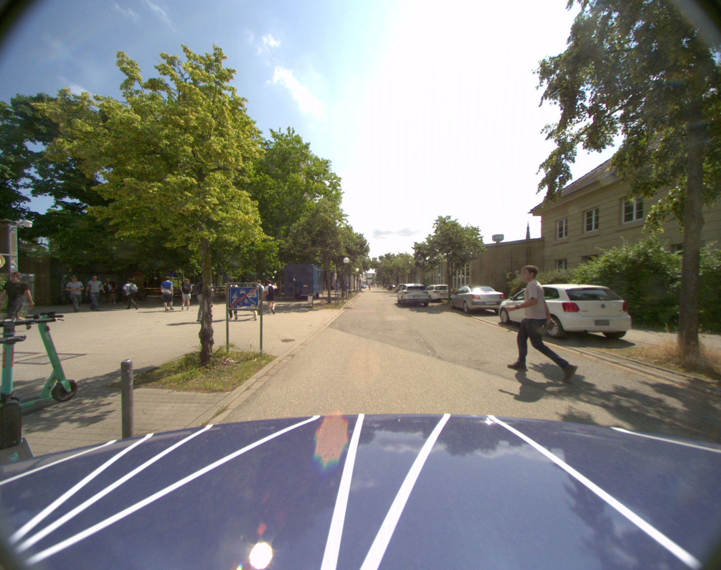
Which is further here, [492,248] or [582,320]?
[492,248]

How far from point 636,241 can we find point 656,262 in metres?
7.77

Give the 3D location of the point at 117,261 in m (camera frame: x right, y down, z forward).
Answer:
(-17.24, -1.83, 17.86)

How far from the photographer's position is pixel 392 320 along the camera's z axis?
1184cm

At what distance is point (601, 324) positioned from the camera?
19.8 feet

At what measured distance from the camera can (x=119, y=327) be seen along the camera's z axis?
937cm

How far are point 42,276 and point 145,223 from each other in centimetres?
2146

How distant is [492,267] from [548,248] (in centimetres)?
454

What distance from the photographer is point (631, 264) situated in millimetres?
9036

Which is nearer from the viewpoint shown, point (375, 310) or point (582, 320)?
point (582, 320)

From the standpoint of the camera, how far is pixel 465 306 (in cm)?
1277

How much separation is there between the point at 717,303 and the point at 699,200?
5.41 m

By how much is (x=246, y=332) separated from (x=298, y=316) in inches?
176

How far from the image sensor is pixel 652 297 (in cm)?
848

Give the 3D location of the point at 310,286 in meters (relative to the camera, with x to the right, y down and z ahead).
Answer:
(-4.24, -0.11, 20.95)

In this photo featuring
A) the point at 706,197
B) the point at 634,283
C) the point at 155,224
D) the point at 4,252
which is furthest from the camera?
the point at 4,252

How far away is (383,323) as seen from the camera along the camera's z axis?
10841 millimetres

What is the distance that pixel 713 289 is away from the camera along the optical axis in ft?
24.8

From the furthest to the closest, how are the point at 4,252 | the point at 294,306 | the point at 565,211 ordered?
the point at 565,211 → the point at 294,306 → the point at 4,252

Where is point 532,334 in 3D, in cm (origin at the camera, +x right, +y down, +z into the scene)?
(282, 77, 418)

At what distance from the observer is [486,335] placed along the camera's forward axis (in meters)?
8.02

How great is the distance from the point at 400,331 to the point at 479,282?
15400 mm

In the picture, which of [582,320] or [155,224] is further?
[582,320]
